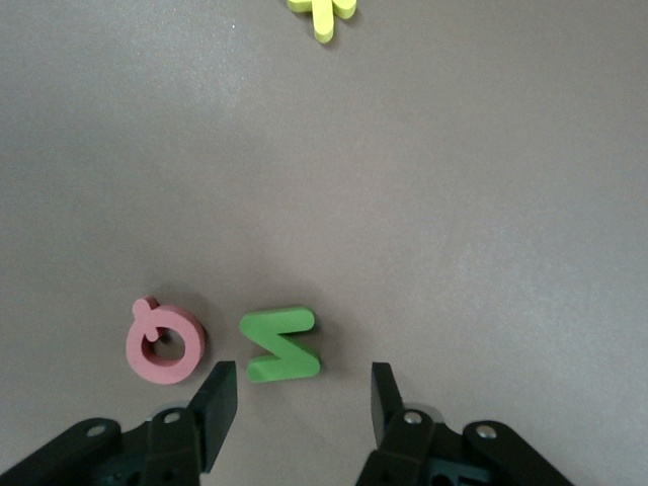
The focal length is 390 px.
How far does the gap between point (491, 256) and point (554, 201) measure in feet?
0.12

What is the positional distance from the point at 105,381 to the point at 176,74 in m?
0.14

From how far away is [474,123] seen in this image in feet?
0.55

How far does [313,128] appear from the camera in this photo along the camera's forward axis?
6.56 inches

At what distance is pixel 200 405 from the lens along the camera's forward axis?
4.85 inches

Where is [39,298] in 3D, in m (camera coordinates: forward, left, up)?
(0.171, 0.126, -0.022)

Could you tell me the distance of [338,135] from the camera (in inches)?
6.57

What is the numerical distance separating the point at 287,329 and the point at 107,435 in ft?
0.25

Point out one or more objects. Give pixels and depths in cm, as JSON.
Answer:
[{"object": "zigzag green letter", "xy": [281, 344], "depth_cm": 16.5}]

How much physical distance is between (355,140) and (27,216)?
0.476 feet

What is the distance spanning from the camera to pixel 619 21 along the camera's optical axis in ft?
0.54

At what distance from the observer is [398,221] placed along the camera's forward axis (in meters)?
0.17

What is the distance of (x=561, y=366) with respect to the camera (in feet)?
0.58

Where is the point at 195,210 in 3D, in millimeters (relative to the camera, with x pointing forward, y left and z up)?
(169, 57, 16)

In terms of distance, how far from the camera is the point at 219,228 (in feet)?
0.56
